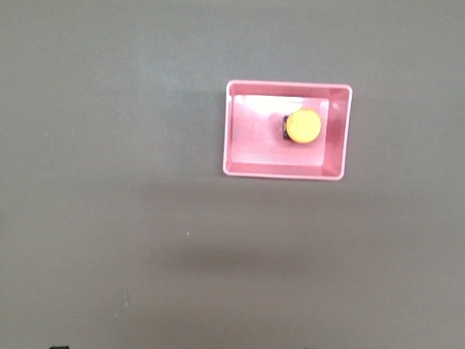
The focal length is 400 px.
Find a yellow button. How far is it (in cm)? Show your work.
Location: (303, 122)
Edge pixels: (285, 126), (320, 126)
Span in pixels = 320 - 285 = 35 px
Physical span ≈ 4.0 cm
Distance = focal length × physical span / span in pixels = 400 × 4.0 / 35 = 45.7 cm
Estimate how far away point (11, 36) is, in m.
0.514
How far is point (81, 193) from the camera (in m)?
0.557
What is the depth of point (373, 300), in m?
0.579
